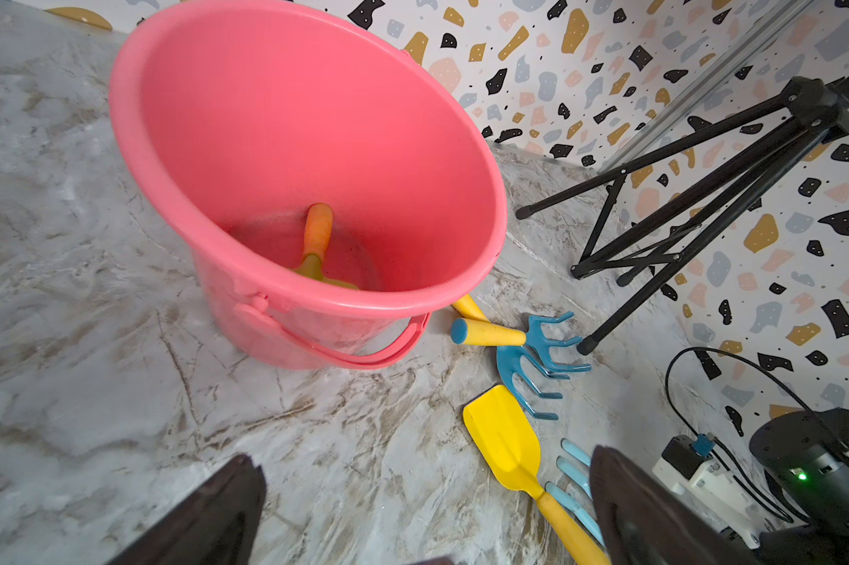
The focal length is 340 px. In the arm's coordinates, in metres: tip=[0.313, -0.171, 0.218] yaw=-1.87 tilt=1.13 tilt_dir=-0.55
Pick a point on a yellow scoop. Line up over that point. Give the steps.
Yellow scoop: at (495, 420)
Going straight down, the gripper lands at: (295, 502)
Gap right in the picture ≈ 0.184 m
Gap up in the picture ≈ 0.071 m
Picture right, in the arm's axes = (cos(yaw), sin(yaw)) = (cos(-1.87), sin(-1.87)) = (-0.295, -0.956)
Picture up, in the arm's axes = (-sin(yaw), cos(yaw)) = (0.956, -0.295)
Move = gap right × picture right + gap up × picture up = 0.184 × (-0.295, -0.956) + 0.071 × (0.956, -0.295) = (0.014, -0.197) m
New position = tip + move = (0.313, -0.171) + (0.014, -0.197) = (0.327, -0.368) m
Distance to move = √(0.014² + (-0.197)²) = 0.197 m
Lined up already (within 0.02 m)? 0.197 ≥ 0.02, so no
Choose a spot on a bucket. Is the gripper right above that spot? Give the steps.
Bucket: at (274, 113)
Going straight down, the gripper lands at: (295, 502)
Gap right in the picture ≈ -0.084 m
Gap up in the picture ≈ 0.226 m
Picture right, in the arm's axes = (cos(yaw), sin(yaw)) = (cos(-1.87), sin(-1.87)) = (-0.295, -0.956)
Picture up, in the arm's axes = (-sin(yaw), cos(yaw)) = (0.956, -0.295)
Move = gap right × picture right + gap up × picture up = -0.084 × (-0.295, -0.956) + 0.226 × (0.956, -0.295) = (0.241, 0.014) m
New position = tip + move = (0.313, -0.171) + (0.241, 0.014) = (0.554, -0.157) m
Distance to move = √(0.241² + 0.014²) = 0.241 m
Lined up (within 0.02 m)? 0.241 ≥ 0.02, so no
